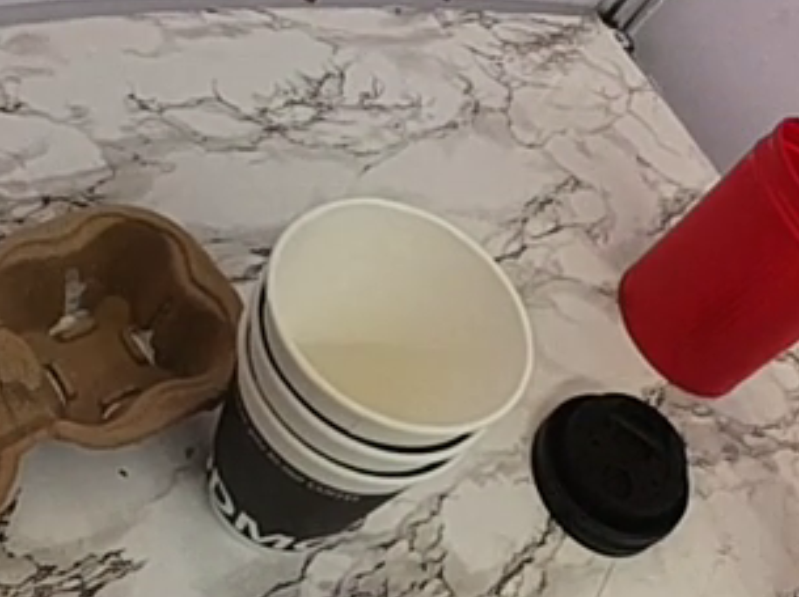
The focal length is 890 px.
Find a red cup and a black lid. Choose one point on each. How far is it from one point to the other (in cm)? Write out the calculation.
Red cup: pixel (753, 268), depth ≈ 46.9 cm
Black lid: pixel (609, 459), depth ≈ 44.8 cm
Gap in the image plane ≈ 13.4 cm
Depth gap = 46.9 - 44.8 = 2.1 cm
Straight-line distance = √(gap in the image plane² + depth gap²) = √(13.4² + 2.1²) = 13.6 cm
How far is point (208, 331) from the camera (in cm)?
35.9
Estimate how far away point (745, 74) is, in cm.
74.2
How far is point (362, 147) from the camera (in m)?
0.515
